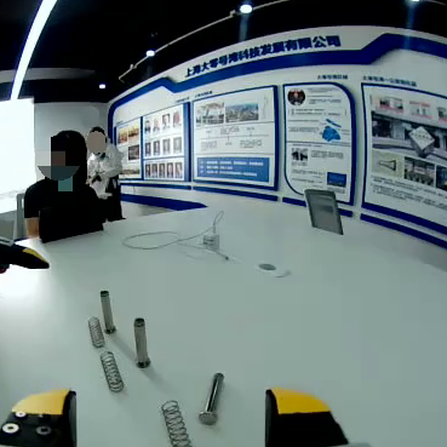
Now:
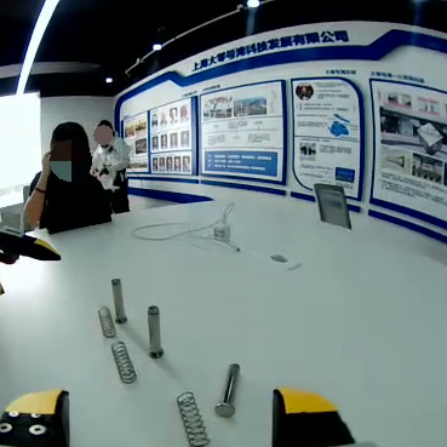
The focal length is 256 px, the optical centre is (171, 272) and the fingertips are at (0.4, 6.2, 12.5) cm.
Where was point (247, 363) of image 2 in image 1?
[231, 371]
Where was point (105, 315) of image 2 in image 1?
[95, 325]
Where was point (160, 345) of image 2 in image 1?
[146, 356]
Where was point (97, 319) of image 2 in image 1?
[87, 329]
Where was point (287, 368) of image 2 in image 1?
[271, 376]
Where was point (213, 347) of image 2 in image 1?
[199, 356]
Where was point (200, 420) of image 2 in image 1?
[184, 428]
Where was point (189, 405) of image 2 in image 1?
[173, 413]
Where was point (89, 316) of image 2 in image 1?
[79, 325]
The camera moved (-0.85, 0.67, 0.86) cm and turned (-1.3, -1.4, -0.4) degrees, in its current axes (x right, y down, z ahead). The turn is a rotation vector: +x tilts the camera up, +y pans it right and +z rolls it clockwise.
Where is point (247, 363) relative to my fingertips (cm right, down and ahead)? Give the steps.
Same point in image 1: (231, 371)
Lens distortion: too large to triangulate
Depth ≈ 24.7 cm
Right of the camera ≈ 7.9 cm
Down from the camera ≈ 9.5 cm
From the fingertips = (right, down, depth) - fingertips = (7.9, 9.5, 24.7) - (0.4, 6.2, 12.5) = (7.5, 3.3, 12.2) cm
Between the fingers? no
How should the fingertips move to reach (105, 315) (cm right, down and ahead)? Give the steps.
Same point in image 1: (95, 325)
Lens distortion: small
Without the rotation = (95, 325) rotated by (1.3, 1.4, 0.4) degrees = (102, 318)
Disparity in x = 102 - 105 = -3 px, too small to triangulate
Depth ≈ 32.1 cm
Right of the camera ≈ -8.5 cm
Down from the camera ≈ 5.6 cm
From the fingertips = (right, down, depth) - fingertips = (-8.5, 5.6, 32.1) - (0.4, 6.2, 12.5) = (-8.9, -0.6, 19.6) cm
Between the fingers? no
